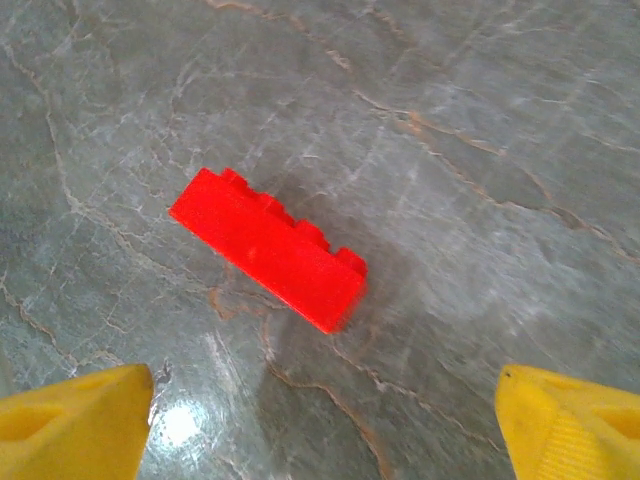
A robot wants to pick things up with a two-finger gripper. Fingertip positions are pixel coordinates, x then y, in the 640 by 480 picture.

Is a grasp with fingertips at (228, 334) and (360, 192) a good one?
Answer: Yes

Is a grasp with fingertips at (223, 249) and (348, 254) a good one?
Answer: No

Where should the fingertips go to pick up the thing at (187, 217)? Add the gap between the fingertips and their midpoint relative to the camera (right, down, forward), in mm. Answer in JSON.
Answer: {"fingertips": [[245, 306], [322, 199]], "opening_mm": 47, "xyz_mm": [-14, 6, 139]}

